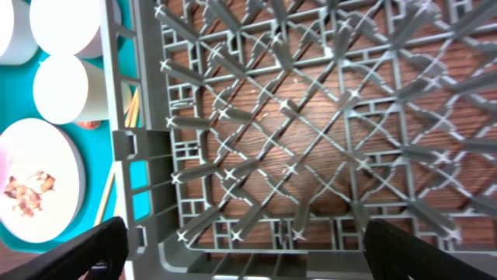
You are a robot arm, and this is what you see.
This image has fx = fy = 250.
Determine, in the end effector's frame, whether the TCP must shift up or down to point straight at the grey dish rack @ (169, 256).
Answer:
It's down in the gripper's frame.
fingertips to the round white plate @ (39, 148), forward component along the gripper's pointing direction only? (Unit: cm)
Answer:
The round white plate @ (39, 148): 27.3 centimeters.
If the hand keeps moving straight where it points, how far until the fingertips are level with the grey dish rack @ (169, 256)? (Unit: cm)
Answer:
Around 13.5 centimeters forward.
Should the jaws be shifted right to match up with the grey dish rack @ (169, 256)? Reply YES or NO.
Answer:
NO
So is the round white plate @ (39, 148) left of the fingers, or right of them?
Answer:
left
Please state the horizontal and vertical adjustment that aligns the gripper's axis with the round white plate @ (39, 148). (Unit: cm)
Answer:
You'd move 32.4 centimeters left and 10.3 centimeters down.
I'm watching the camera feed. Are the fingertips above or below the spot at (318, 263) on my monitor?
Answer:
The fingertips appear above the spot at (318, 263) in the image.
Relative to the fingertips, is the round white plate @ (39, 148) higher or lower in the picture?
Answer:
In the picture, the round white plate @ (39, 148) appears higher than the fingertips.
